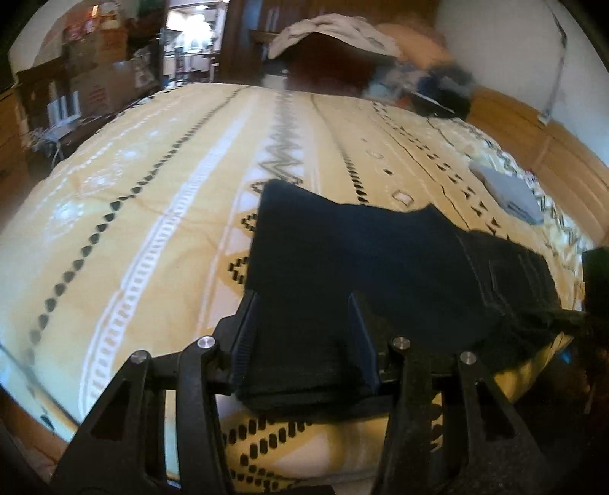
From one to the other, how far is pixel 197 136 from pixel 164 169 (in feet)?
0.449

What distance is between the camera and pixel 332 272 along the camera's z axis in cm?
18.8

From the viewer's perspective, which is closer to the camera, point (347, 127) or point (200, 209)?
point (200, 209)

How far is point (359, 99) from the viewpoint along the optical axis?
3.738 ft

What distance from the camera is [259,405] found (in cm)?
10.6

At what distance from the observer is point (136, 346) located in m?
0.129

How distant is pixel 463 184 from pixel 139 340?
77.7cm

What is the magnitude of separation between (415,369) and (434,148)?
3.095 ft

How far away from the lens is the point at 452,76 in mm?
1042

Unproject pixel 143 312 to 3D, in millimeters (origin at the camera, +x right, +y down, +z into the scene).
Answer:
(-123, 54, 150)

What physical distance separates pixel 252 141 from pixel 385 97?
1.434m

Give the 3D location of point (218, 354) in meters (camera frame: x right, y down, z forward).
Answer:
(-0.030, 0.040, 0.075)

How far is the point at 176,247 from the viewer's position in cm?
20.4

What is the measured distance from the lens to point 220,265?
0.200 metres

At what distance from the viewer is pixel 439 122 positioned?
107.5cm

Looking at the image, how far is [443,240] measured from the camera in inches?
10.22

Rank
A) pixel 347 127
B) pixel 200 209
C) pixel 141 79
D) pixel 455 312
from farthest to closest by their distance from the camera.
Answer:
1. pixel 141 79
2. pixel 347 127
3. pixel 200 209
4. pixel 455 312

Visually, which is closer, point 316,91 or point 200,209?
point 200,209

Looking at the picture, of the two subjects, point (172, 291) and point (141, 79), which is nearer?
point (172, 291)

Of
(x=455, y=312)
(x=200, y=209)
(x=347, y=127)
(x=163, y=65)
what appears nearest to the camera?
(x=455, y=312)

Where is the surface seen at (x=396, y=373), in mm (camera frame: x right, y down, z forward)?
(33, 44, 66)

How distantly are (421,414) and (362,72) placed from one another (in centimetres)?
170.9

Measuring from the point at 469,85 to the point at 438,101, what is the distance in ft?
1.081
